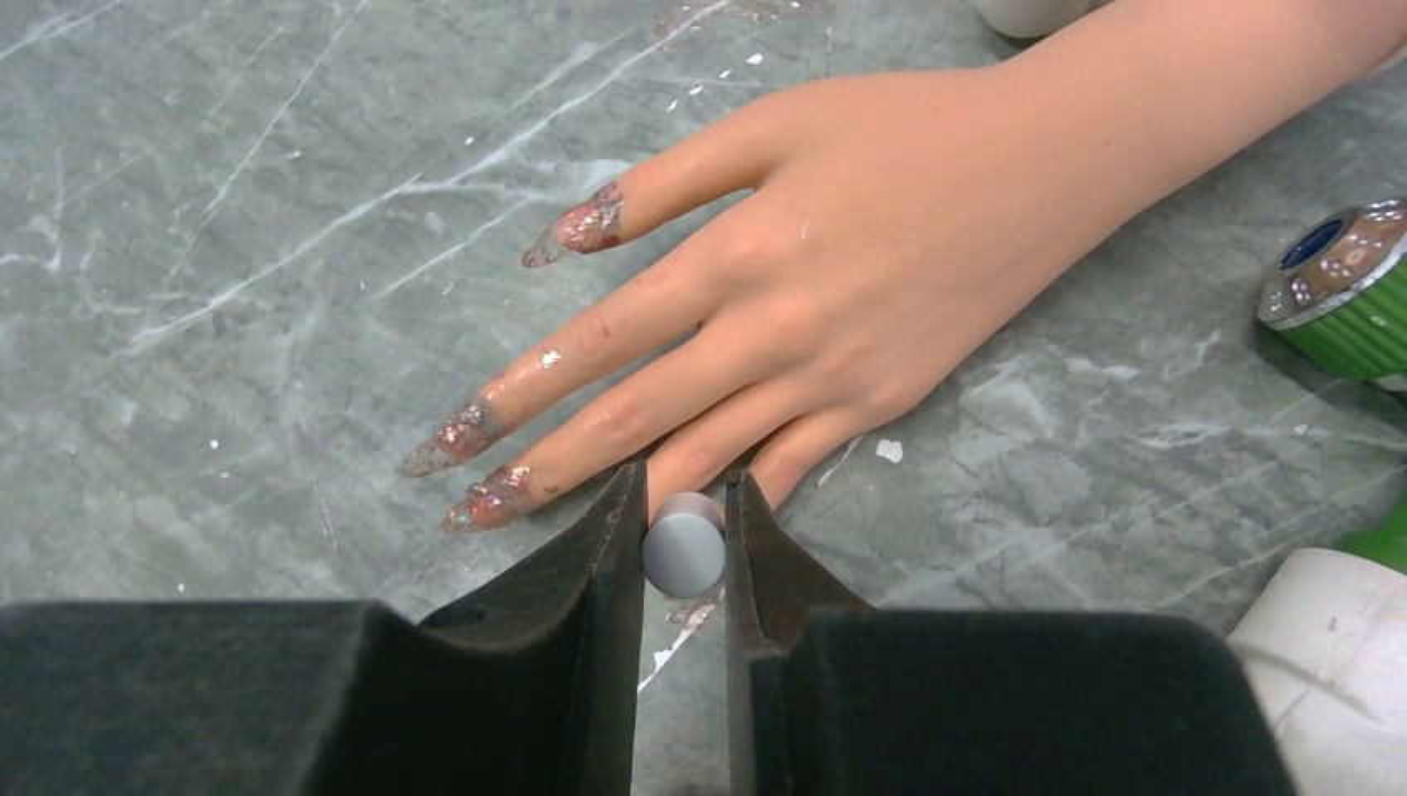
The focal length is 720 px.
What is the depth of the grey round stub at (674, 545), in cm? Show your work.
Real span ≈ 1.1 cm
Opposite edges: (642, 545), (724, 545)
Apparent span = 724 − 642 = 82 px
Depth = focal length × real span ÷ apparent span = 720 × 1.1 ÷ 82 = 9.7 cm
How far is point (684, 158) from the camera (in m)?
0.179
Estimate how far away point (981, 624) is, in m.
0.033
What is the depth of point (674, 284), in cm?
17.5
